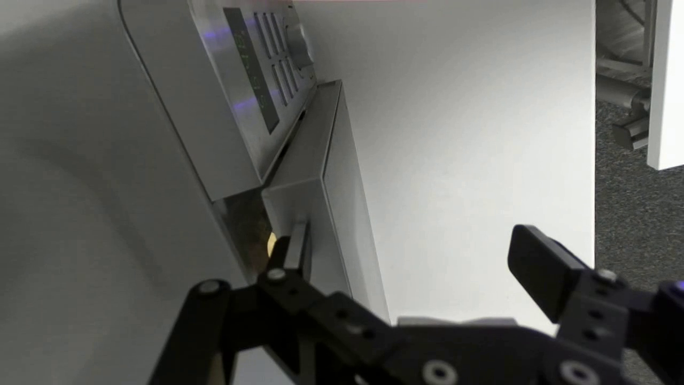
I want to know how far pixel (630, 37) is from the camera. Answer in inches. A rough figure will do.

About 35 in.

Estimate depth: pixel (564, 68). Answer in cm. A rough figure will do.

About 36 cm.

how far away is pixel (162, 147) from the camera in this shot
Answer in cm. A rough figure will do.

About 14 cm.

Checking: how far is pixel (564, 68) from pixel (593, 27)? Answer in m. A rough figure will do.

About 0.04 m.

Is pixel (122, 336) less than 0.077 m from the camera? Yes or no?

No.

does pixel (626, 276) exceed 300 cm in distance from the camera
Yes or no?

No.

